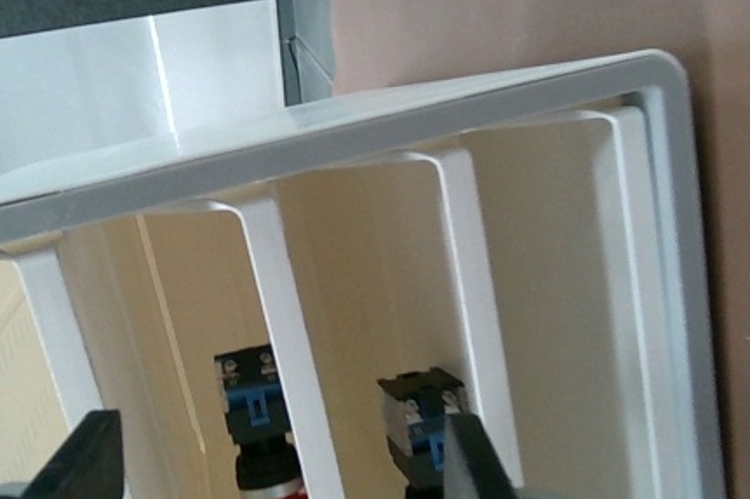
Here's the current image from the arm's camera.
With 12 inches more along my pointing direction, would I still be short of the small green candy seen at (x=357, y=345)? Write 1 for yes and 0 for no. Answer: Not found.
